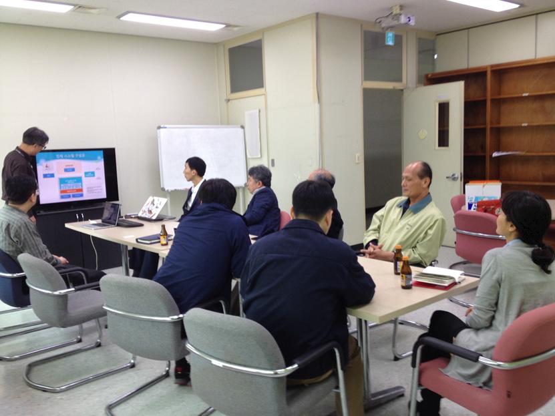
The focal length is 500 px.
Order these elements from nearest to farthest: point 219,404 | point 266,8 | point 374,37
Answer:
point 219,404
point 266,8
point 374,37

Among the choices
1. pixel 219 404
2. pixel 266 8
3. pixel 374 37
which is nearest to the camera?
pixel 219 404

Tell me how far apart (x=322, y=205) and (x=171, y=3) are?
376cm

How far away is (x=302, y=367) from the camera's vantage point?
6.35 feet

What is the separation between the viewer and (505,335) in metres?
1.77

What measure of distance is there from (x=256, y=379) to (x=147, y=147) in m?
5.27

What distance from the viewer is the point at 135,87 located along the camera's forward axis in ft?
21.1

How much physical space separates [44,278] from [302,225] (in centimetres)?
170

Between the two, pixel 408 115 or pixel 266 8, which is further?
pixel 408 115

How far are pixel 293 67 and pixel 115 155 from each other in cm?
244

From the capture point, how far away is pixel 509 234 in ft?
6.64

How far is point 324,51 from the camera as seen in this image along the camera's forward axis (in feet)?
19.1

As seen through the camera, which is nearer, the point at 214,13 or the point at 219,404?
the point at 219,404

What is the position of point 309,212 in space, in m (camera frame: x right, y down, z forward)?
(0.13, 0.02, 2.09)

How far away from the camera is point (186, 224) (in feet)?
8.96

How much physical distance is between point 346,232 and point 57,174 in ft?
11.5

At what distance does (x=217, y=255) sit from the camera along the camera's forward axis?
2631 mm

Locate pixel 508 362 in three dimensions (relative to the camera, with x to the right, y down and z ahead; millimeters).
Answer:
(810, 541, 1754)

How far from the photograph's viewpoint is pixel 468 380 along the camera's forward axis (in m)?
1.97

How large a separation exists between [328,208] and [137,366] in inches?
78.2

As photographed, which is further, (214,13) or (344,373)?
(214,13)

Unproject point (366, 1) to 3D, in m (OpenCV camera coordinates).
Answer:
(0.94, -2.17, 5.24)

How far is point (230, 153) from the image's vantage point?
22.5 feet
